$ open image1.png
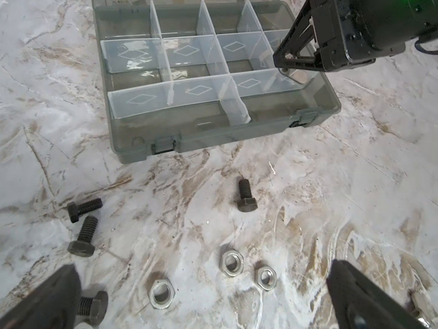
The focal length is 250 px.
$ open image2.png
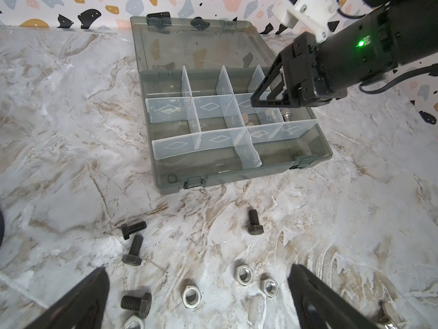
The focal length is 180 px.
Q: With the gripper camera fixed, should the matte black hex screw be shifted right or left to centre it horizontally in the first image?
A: right
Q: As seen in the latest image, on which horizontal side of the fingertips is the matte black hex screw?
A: left
